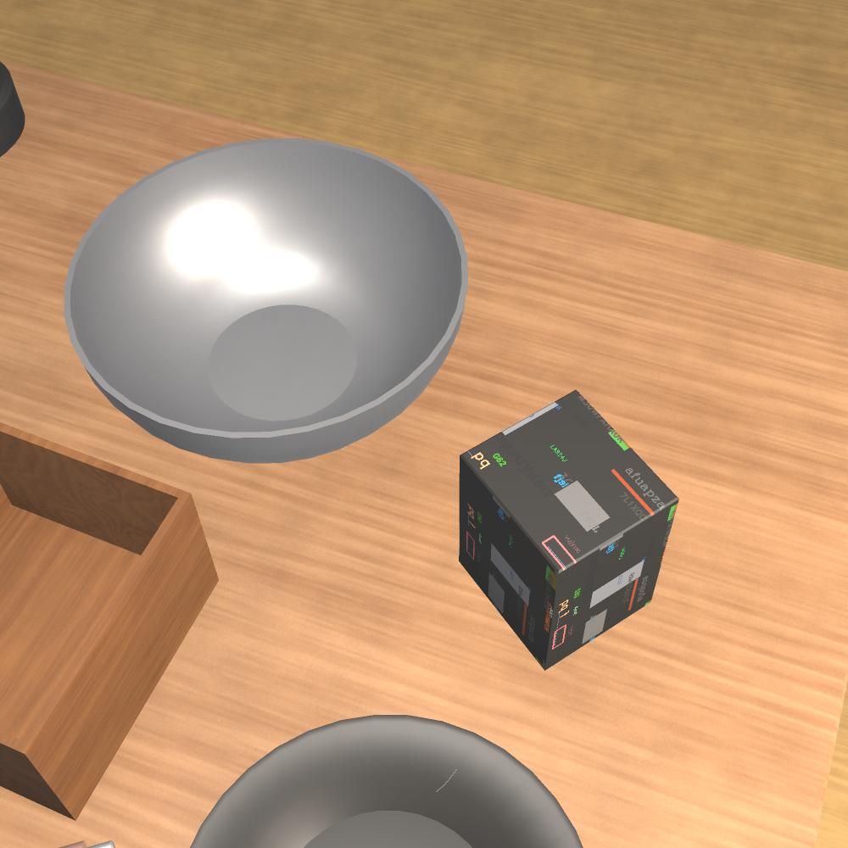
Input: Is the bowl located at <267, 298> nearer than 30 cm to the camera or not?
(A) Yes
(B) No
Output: B
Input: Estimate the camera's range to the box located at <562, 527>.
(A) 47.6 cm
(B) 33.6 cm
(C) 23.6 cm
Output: A
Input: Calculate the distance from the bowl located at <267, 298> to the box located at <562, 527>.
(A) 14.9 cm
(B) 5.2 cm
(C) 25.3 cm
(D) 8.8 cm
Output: C
